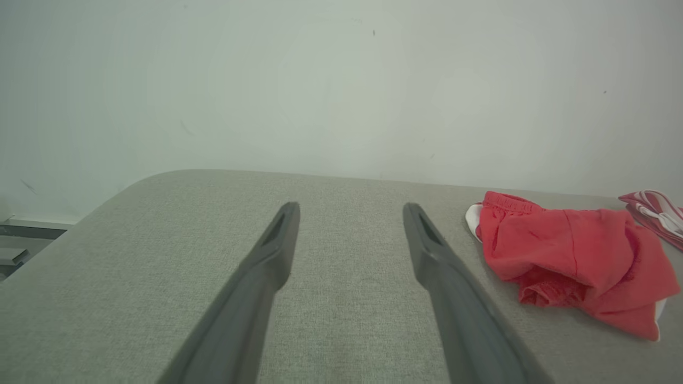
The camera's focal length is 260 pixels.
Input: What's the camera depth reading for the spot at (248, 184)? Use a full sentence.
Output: Relative to the camera, the spot at (248, 184) sits at a depth of 41.3 cm.
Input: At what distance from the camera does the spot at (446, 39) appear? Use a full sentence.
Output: The spot at (446, 39) sits 51.5 cm from the camera.
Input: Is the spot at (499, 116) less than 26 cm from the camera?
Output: no
